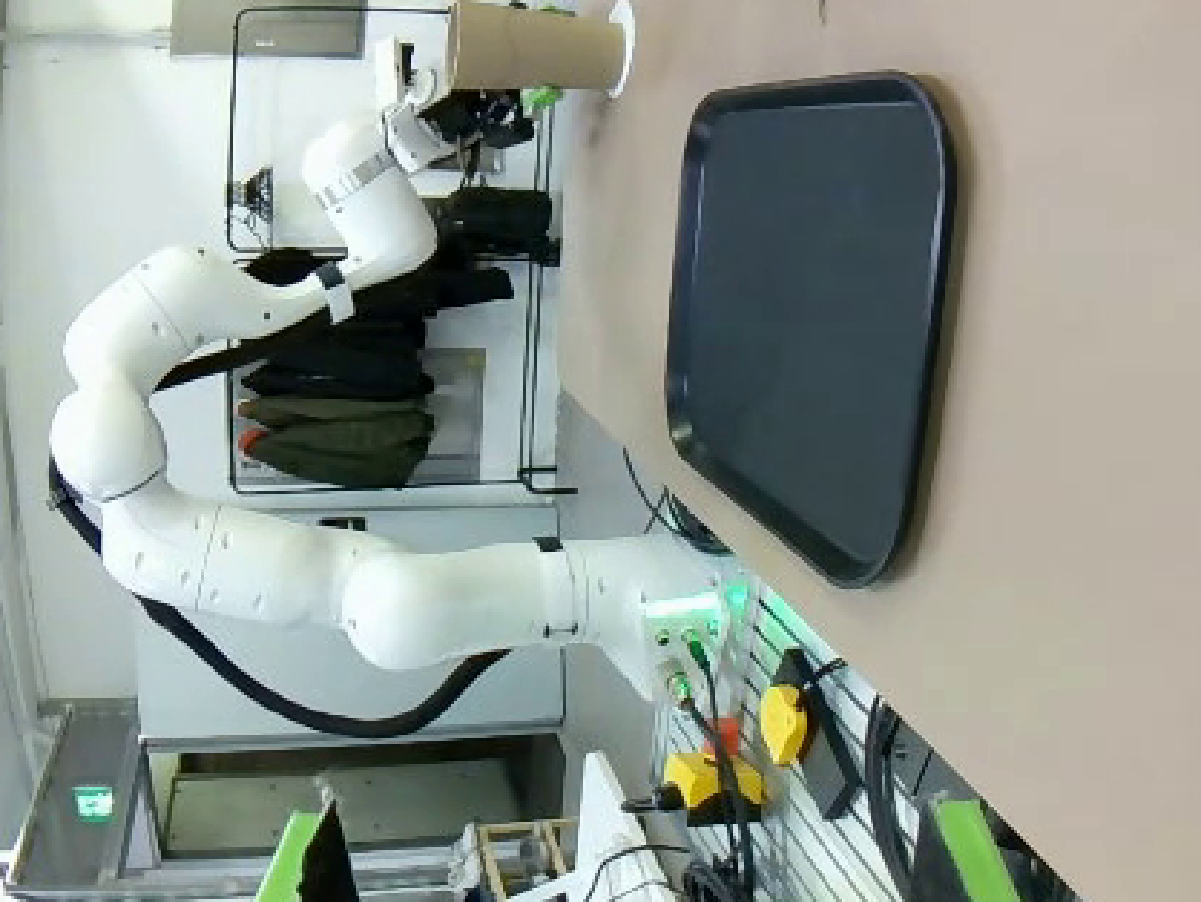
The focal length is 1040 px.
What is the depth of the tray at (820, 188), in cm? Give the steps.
Actual size ≈ 26.6 cm
Opposite edges: (788, 545), (827, 81)
Apparent size = sqrt((827 - 788)^2 + (545 - 81)^2) = 466 px
Depth = focal length * actual size / apparent size = 1040 * 26.6 / 466 = 59.4 cm
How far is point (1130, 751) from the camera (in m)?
0.345
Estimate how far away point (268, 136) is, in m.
3.921
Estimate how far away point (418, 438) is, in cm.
411.1
